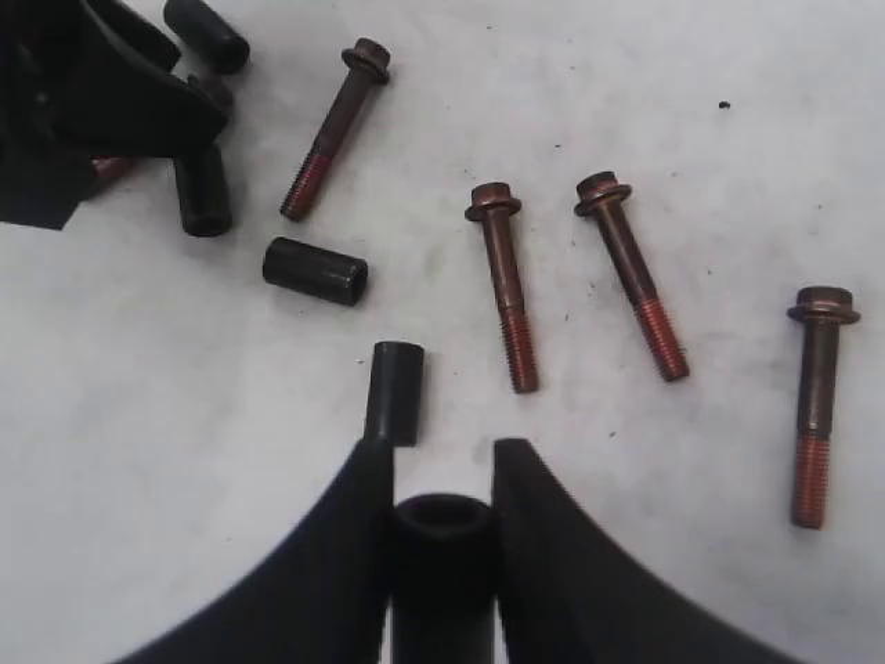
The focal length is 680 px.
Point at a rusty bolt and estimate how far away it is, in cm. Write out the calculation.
Location: (492, 206)
Edges: (490, 184), (508, 366)
Size in pixels = sqrt((508 - 490)**2 + (366 - 184)**2) = 183 px
Real size ~ 6.3 cm
Distance from the camera = focal length * real size / size in pixels = 680 * 6.3 / 183 = 23.4 cm
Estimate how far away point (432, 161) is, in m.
0.259
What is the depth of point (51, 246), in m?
0.272
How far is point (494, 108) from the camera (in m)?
0.261
